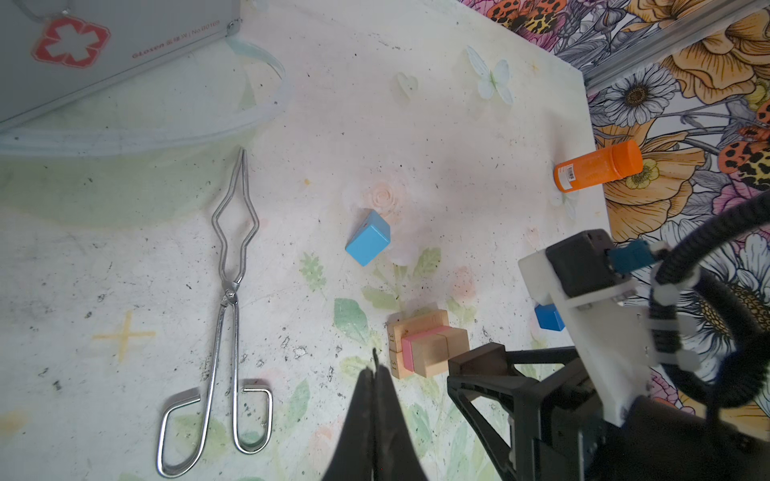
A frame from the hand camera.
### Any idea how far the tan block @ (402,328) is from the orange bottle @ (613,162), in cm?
About 42 cm, straight-line.

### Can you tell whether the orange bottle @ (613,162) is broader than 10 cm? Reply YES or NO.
NO

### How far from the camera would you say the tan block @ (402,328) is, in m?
Its depth is about 0.28 m.

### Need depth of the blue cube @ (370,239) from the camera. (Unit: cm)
27 cm or so.

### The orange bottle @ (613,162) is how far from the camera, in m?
The orange bottle @ (613,162) sits about 0.42 m away.

